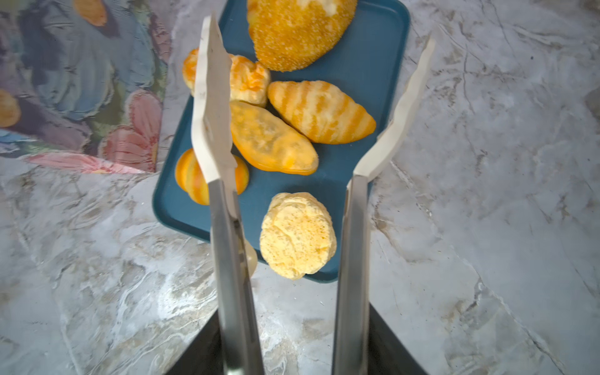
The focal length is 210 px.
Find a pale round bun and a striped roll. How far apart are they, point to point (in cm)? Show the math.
Pale round bun: at (297, 235), depth ≈ 21.8 cm
Striped roll: at (319, 112), depth ≈ 24.1 cm
Offset across the image ≈ 13.0 cm
Depth offset = 24.1 - 21.8 = 2.3 cm
Distance = sqrt(offset across the image^2 + depth offset^2) = sqrt(13.0^2 + 2.3^2) = 13.2 cm
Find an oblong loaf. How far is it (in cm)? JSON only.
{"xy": [272, 143], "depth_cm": 24.6}
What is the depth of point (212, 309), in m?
0.266
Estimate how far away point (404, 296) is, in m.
0.255
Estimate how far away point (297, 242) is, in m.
0.218
